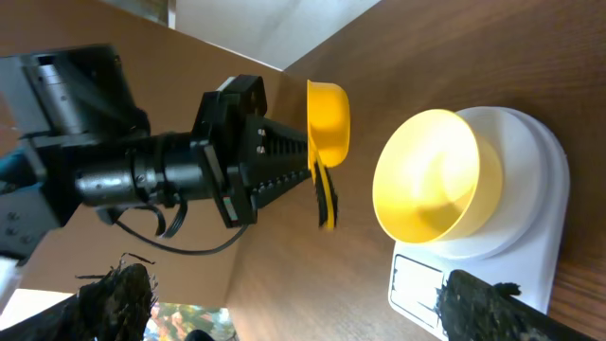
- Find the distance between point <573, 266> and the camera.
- 8.7 in
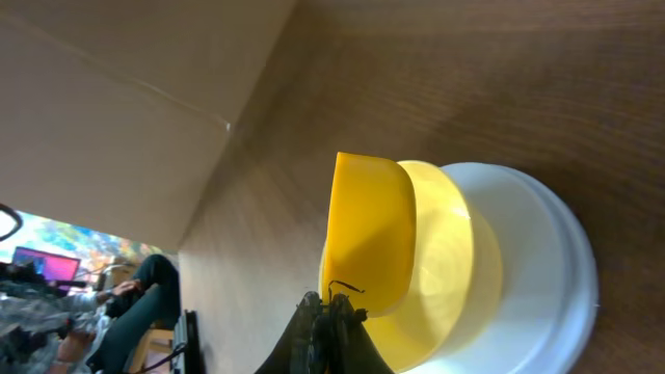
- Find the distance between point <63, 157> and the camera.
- 31.0 in
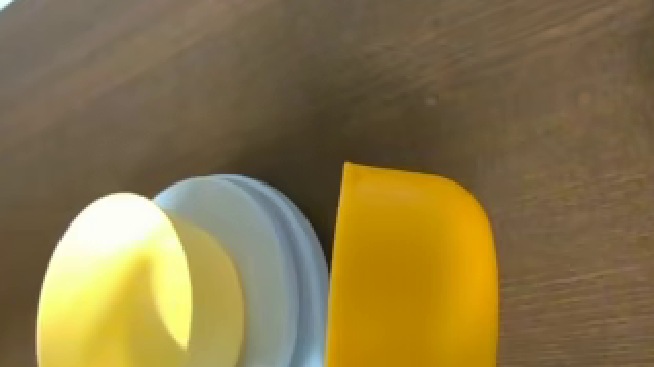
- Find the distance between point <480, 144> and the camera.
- 12.2 in
